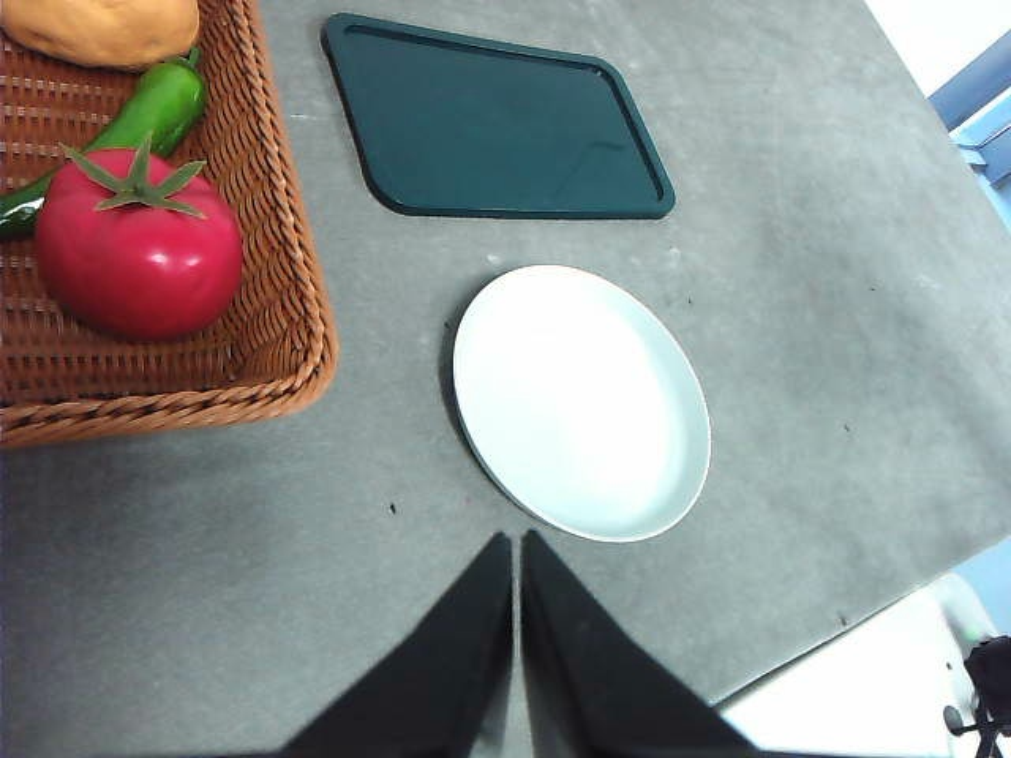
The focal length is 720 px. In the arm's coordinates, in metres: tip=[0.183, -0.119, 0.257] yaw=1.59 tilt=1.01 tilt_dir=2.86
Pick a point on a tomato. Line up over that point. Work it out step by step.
Tomato: at (136, 243)
Going straight down, the gripper lands at: (276, 735)
Offset right in the image ≈ -0.097 m
Offset up in the image ≈ 0.156 m
Image right, in the arm's axes = (cos(yaw), sin(yaw)) = (cos(1.59), sin(1.59)) = (-0.019, 1.000)
Image up, in the arm's axes = (-sin(yaw), cos(yaw)) = (-1.000, -0.019)
Move = offset right * image right + offset up * image up = -0.097 * (-0.019, 1.000) + 0.156 * (-1.000, -0.019) = (-0.154, -0.100) m
Target = tip + move = (0.183, -0.119) + (-0.154, -0.100) = (0.029, -0.219) m
Length of the move = sqrt((-0.154)^2 + (-0.100)^2) = 0.184 m
Lined up before moving (within 0.02 m)? 0.184 >= 0.02, so no
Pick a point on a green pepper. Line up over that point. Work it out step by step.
Green pepper: at (150, 111)
Going straight down, the gripper lands at: (276, 735)
Offset right in the image ≈ -0.118 m
Offset up in the image ≈ 0.261 m
Image right, in the arm's axes = (cos(yaw), sin(yaw)) = (cos(1.59), sin(1.59)) = (-0.019, 1.000)
Image up, in the arm's axes = (-sin(yaw), cos(yaw)) = (-1.000, -0.019)
Move = offset right * image right + offset up * image up = -0.118 * (-0.019, 1.000) + 0.261 * (-1.000, -0.019) = (-0.259, -0.123) m
Target = tip + move = (0.183, -0.119) + (-0.259, -0.123) = (-0.076, -0.242) m
Length of the move = sqrt((-0.259)^2 + (-0.123)^2) = 0.287 m
Lined up before moving (within 0.02 m)? 0.287 >= 0.02, so no
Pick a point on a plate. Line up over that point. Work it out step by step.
Plate: at (580, 400)
Going straight down, the gripper lands at: (276, 735)
Offset right in the image ≈ 0.151 m
Offset up in the image ≈ 0.197 m
Image right, in the arm's axes = (cos(yaw), sin(yaw)) = (cos(1.59), sin(1.59)) = (-0.019, 1.000)
Image up, in the arm's axes = (-sin(yaw), cos(yaw)) = (-1.000, -0.019)
Move = offset right * image right + offset up * image up = 0.151 * (-0.019, 1.000) + 0.197 * (-1.000, -0.019) = (-0.200, 0.147) m
Target = tip + move = (0.183, -0.119) + (-0.200, 0.147) = (-0.017, 0.028) m
Length of the move = sqrt((-0.200)^2 + 0.147^2) = 0.248 m
Lined up before moving (within 0.02 m)? 0.248 >= 0.02, so no
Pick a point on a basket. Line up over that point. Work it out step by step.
Basket: at (286, 302)
Going straight down, the gripper lands at: (276, 735)
Offset right in the image ≈ -0.038 m
Offset up in the image ≈ 0.170 m
Image right, in the arm's axes = (cos(yaw), sin(yaw)) = (cos(1.59), sin(1.59)) = (-0.019, 1.000)
Image up, in the arm's axes = (-sin(yaw), cos(yaw)) = (-1.000, -0.019)
Move = offset right * image right + offset up * image up = -0.038 * (-0.019, 1.000) + 0.170 * (-1.000, -0.019) = (-0.169, -0.041) m
Target = tip + move = (0.183, -0.119) + (-0.169, -0.041) = (0.014, -0.160) m
Length of the move = sqrt((-0.169)^2 + (-0.041)^2) = 0.174 m
Lined up before moving (within 0.02 m)? 0.174 >= 0.02, so no
